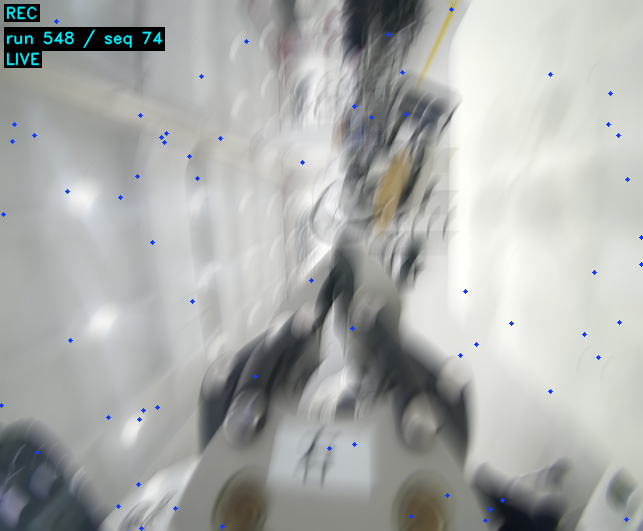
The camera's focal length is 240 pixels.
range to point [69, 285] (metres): 2.4
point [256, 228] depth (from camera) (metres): 5.4
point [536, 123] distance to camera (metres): 0.3
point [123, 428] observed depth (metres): 2.8
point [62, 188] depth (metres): 2.3
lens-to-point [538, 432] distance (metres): 1.1
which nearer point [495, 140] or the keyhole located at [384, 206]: keyhole located at [384, 206]
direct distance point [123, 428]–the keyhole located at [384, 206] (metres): 4.3
